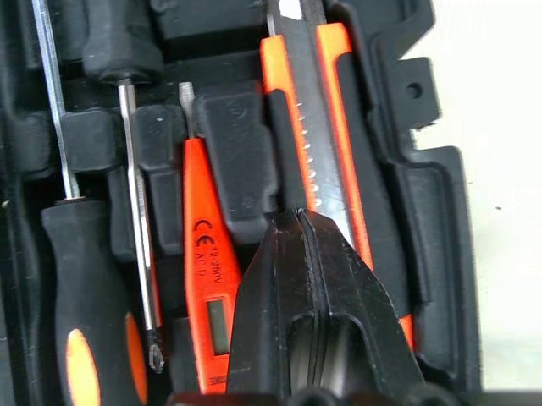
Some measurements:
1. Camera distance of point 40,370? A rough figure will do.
around 97mm
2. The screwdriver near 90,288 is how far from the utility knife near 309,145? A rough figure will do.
around 78mm
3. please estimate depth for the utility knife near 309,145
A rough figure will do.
around 102mm
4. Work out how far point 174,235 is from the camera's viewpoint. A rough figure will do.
around 101mm
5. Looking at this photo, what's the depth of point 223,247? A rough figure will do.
around 99mm
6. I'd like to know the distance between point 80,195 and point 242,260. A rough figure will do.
around 55mm
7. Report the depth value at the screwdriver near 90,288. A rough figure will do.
around 98mm
